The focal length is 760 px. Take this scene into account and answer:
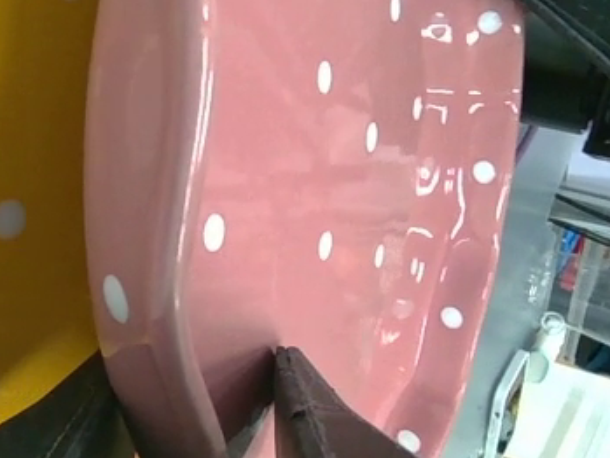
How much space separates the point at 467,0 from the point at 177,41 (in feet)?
0.490

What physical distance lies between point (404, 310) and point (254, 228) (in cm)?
8.7

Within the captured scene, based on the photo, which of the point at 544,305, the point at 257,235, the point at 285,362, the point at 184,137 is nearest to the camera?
the point at 184,137

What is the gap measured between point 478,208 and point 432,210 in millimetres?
22

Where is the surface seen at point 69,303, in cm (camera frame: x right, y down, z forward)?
(-4.9, 1.6, 15.4)

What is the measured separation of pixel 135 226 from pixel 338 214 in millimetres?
86

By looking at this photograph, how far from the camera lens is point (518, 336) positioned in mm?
806

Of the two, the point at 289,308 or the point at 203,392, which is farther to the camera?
the point at 289,308

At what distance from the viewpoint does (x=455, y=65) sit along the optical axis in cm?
22.6

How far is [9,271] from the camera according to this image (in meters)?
0.140

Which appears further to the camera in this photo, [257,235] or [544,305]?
[544,305]

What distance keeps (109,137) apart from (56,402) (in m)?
0.038

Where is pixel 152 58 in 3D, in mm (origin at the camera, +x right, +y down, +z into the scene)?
(-20, -22, 100)

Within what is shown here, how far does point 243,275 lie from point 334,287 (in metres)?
0.045

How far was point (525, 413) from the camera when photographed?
36.26 inches

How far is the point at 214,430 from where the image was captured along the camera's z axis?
0.349 feet

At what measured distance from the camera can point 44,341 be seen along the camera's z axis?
150 millimetres

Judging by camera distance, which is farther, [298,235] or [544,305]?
[544,305]

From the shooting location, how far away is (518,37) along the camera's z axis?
0.799 feet

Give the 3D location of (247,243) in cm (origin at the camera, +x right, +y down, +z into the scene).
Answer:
(-1.1, 0.3, 14.4)

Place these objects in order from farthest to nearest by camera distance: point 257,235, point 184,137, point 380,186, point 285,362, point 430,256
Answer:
point 430,256
point 380,186
point 257,235
point 285,362
point 184,137

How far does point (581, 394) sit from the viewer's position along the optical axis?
2.724m

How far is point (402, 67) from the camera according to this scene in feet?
0.667
